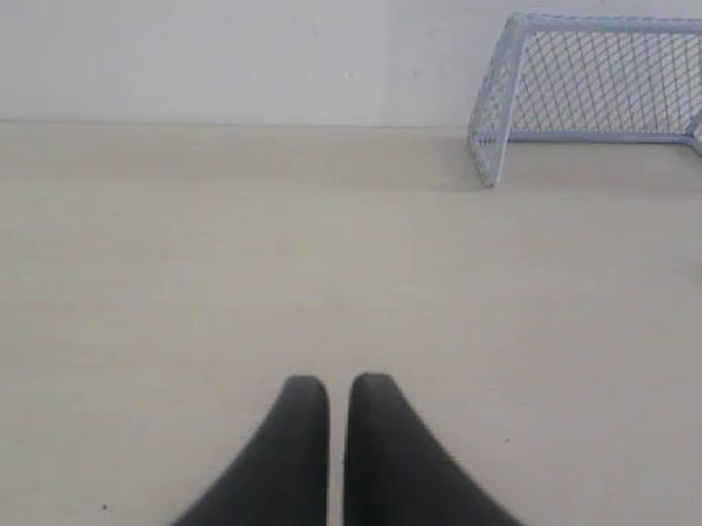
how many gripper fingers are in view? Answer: Two gripper fingers are in view.
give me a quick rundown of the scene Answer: A mostly bare, pale beige surface runs back to a whitish wall. A small light blue-grey goal with a net stands at the back right, cut off by the frame edge. Two dark gripper fingers reach in from the bottom.
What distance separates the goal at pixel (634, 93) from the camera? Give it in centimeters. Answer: approximately 69.5 cm
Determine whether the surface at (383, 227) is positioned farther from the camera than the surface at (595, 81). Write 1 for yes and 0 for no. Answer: 0
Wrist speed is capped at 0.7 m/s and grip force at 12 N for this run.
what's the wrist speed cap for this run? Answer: The wrist speed cap is 0.7 m/s.
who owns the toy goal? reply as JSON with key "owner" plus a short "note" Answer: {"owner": null, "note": "can't tell who owns the goal from a photo"}
